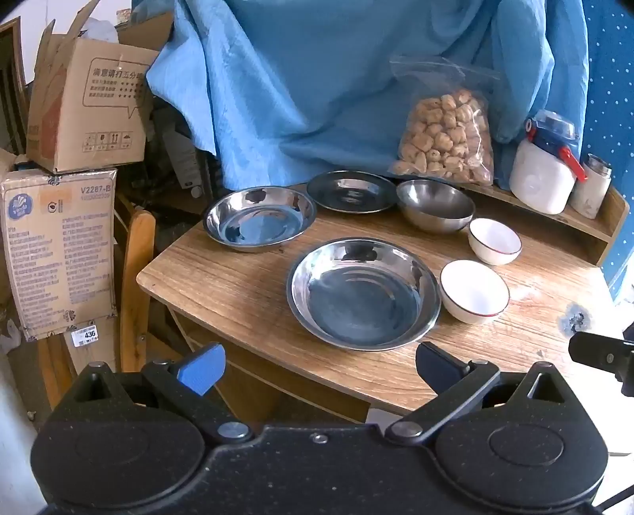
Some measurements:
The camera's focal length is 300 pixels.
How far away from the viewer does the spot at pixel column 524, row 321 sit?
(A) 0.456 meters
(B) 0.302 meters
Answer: (B)
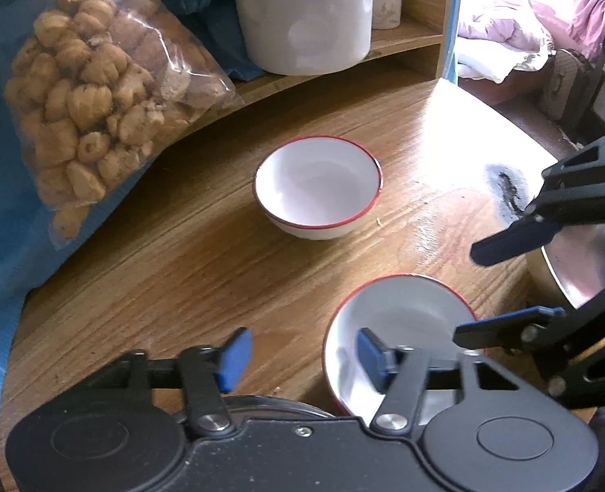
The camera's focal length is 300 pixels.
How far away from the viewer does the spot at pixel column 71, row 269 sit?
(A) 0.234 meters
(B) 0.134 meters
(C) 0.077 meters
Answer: (A)
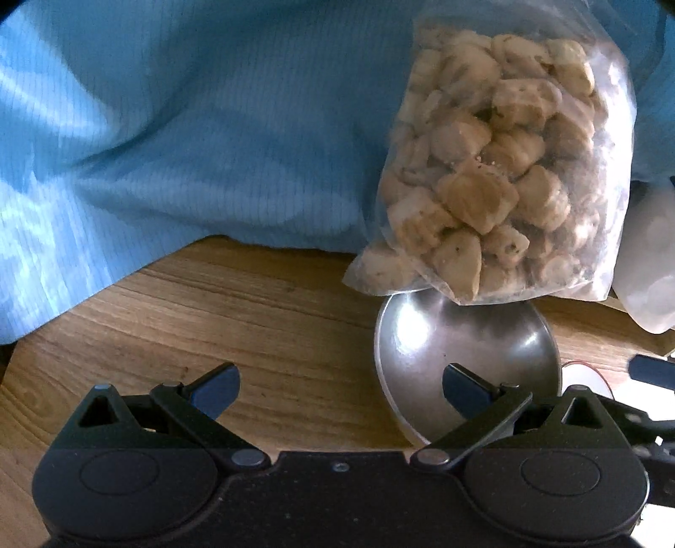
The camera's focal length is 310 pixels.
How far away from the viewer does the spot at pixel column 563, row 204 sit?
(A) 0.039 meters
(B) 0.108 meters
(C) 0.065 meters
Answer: (B)
